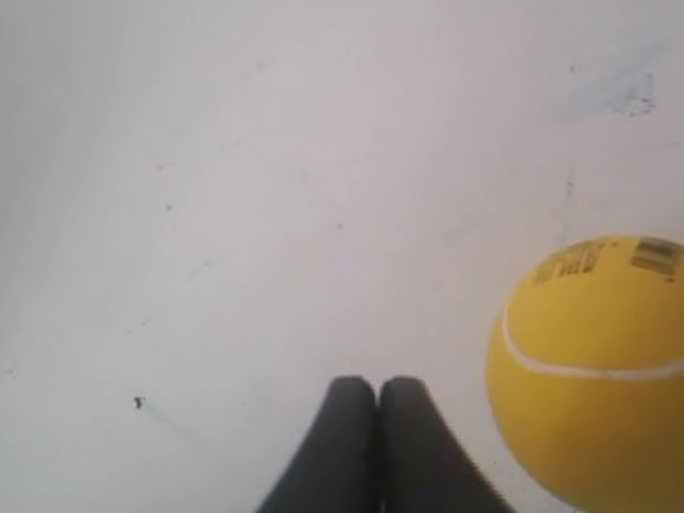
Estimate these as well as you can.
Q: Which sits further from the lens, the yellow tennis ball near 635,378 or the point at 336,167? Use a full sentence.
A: As for the point at 336,167 and the yellow tennis ball near 635,378, the farther away is the point at 336,167.
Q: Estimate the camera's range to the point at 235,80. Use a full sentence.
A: The depth of the point at 235,80 is 9.9 in.
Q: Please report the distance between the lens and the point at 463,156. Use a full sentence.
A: From where the picture was taken, the point at 463,156 is about 8.8 in away.
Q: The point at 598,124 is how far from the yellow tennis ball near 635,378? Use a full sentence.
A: From the yellow tennis ball near 635,378 to the point at 598,124 it is 3.7 in.
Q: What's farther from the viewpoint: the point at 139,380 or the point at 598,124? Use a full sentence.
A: Ranking the point at 139,380 and the point at 598,124 by depth, the farther comes out as the point at 139,380.
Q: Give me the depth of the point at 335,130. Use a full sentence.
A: In camera coordinates, the point at 335,130 has a depth of 9.4 in.
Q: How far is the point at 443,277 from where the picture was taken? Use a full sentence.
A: The distance from the camera to the point at 443,277 comes out to 8.7 in.
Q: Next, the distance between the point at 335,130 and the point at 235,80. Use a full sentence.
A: The 3D distance between the point at 335,130 and the point at 235,80 comes to 1.5 in.
